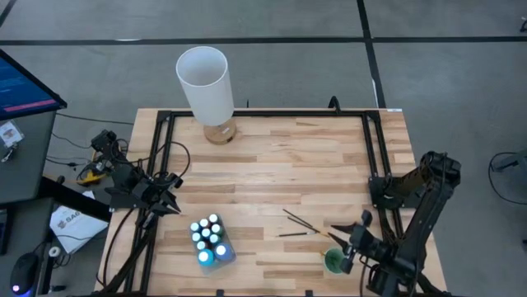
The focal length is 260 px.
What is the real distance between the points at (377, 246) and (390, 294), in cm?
11.3
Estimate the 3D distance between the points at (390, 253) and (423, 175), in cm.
21.0
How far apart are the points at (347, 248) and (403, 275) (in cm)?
14.7
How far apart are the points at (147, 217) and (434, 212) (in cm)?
75.5
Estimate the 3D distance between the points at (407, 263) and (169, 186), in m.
0.670
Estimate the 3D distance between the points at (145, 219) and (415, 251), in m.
0.716
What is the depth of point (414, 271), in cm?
59.3
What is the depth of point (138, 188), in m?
0.737
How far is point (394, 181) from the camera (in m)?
0.888
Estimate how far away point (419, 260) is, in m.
0.592
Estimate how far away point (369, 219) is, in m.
0.741
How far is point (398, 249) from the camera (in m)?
0.607
